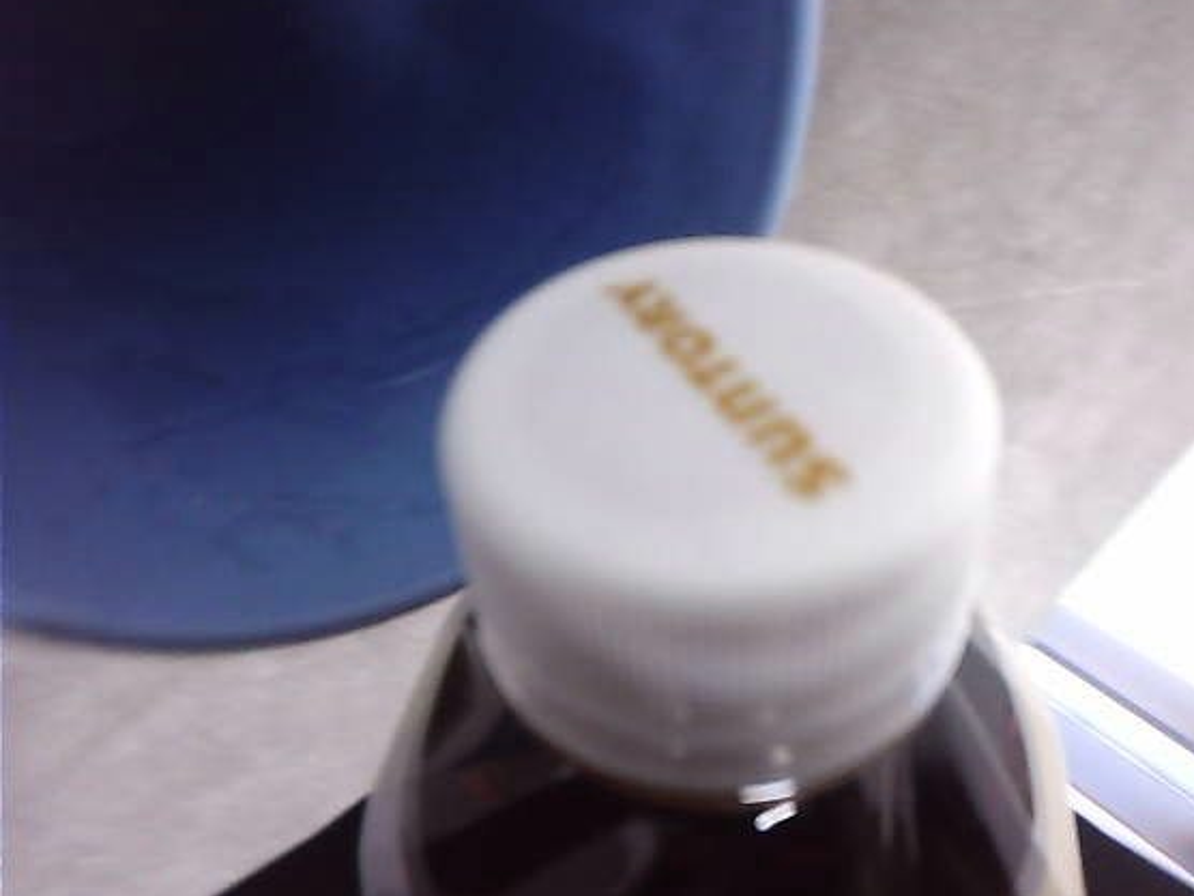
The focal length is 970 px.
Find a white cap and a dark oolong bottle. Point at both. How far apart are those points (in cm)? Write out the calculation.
White cap: pixel (722, 443), depth ≈ 6.8 cm
Dark oolong bottle: pixel (722, 759), depth ≈ 7.3 cm
Offset across the image ≈ 2.4 cm
Depth offset = 7.3 − 6.8 = 0.5 cm
Total distance = √(offset across the image² + depth offset²) = √(2.4² + 0.5²) = 2.5 cm
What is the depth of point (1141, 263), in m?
0.468
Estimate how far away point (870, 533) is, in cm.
6.1
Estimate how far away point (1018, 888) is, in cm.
7.9
